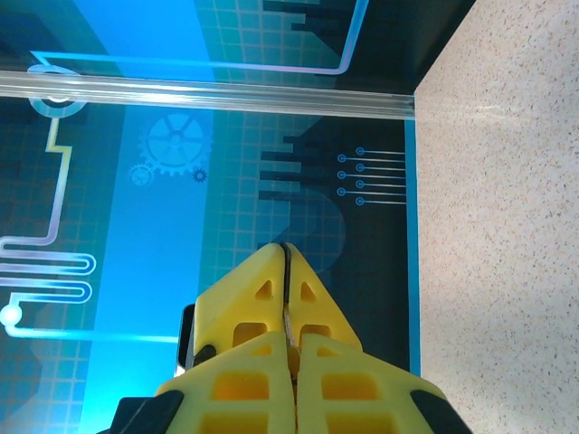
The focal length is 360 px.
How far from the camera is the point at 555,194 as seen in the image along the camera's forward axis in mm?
318

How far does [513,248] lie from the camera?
0.373 meters

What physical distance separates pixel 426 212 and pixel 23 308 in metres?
0.774

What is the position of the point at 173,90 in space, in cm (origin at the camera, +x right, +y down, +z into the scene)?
(-25.0, -27.6, 74.9)

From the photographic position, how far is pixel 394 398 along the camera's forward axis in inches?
2.40

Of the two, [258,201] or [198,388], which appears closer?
[198,388]

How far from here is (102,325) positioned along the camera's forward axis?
0.670m

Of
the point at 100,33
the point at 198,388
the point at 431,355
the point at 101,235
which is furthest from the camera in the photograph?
the point at 101,235

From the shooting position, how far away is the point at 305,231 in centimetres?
71.9

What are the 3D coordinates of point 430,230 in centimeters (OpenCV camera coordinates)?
(23.2, 1.6, 58.9)

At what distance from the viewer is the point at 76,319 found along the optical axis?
0.671 m

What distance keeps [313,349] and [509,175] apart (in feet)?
1.293

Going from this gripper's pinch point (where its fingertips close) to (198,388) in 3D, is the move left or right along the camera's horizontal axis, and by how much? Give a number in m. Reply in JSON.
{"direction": "left", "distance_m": 0.018}

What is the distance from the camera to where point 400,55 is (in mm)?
633

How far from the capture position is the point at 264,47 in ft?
2.079

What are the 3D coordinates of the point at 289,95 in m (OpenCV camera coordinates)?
(-0.002, -0.265, 0.748)

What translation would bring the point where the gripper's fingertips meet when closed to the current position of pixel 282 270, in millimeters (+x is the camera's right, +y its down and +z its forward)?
(-4, -20, 13)

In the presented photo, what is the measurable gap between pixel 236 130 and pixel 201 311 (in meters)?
0.688

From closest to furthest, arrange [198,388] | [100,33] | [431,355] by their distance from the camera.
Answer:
[198,388]
[431,355]
[100,33]

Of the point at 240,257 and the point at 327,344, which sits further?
the point at 240,257

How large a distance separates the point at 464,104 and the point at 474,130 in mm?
55

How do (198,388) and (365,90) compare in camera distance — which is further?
(365,90)

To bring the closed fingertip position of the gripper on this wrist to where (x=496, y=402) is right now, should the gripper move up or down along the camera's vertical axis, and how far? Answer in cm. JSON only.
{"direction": "down", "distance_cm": 16.7}

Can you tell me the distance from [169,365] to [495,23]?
0.738 metres

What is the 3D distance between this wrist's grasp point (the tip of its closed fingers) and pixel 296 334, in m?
0.008

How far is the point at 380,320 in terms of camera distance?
0.691 m

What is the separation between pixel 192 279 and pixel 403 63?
0.574m
